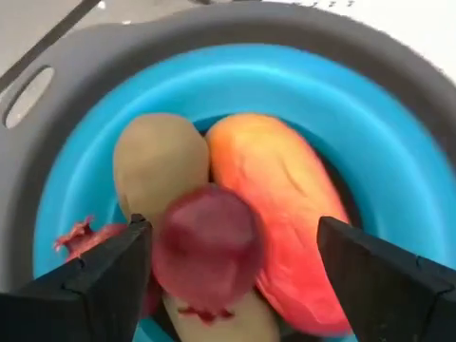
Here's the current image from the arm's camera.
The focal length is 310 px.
Prompt: How far to the left or right of where the gripper is pointing is the dark red fruit? Roughly is fine.
Response: left 1 cm

Prompt: Checking: how far is the dark red fruit from my camera right now? Roughly is fine.
Response: roughly 11 cm

